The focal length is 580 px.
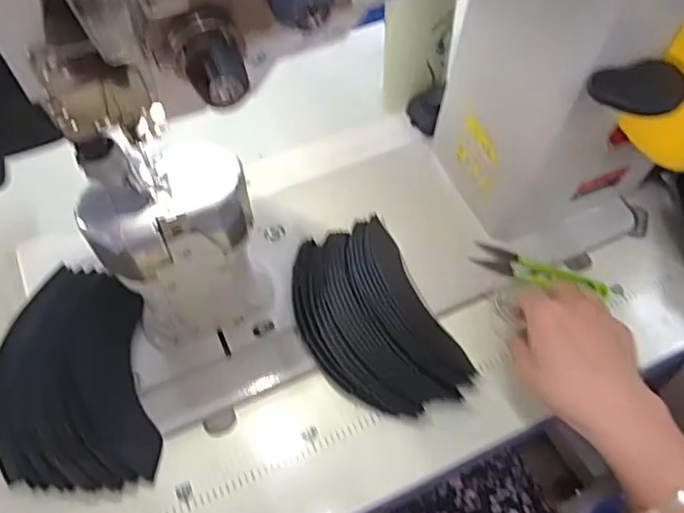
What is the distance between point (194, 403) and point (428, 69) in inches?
15.60

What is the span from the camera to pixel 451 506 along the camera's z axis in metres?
0.558

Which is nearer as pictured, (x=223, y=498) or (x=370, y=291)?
(x=223, y=498)

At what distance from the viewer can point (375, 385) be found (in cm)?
44.2

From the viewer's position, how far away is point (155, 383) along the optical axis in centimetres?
45.7

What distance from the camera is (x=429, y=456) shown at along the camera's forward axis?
1.422 ft

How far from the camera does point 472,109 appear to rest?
48.7 cm

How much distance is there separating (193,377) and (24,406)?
0.412 feet

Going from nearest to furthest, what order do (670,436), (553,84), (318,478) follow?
1. (670,436)
2. (553,84)
3. (318,478)

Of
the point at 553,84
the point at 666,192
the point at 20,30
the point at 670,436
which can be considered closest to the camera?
the point at 20,30

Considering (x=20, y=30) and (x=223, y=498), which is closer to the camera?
(x=20, y=30)

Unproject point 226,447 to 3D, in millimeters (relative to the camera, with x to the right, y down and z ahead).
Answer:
(-89, 147, 445)

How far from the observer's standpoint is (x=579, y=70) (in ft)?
1.210

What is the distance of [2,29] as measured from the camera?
19.4 centimetres

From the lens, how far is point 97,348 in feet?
1.468

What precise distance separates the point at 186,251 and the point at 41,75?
6.43 inches

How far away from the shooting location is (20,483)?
0.423 meters

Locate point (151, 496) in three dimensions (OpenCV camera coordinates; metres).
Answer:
(-0.139, 0.175, 0.422)

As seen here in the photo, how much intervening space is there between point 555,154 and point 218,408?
32.7 centimetres

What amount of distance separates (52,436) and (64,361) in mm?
54

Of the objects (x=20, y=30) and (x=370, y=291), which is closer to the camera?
(x=20, y=30)

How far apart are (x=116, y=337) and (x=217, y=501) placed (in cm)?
14.9

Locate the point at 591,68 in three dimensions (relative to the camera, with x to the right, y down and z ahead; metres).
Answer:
(0.155, -0.117, 0.360)
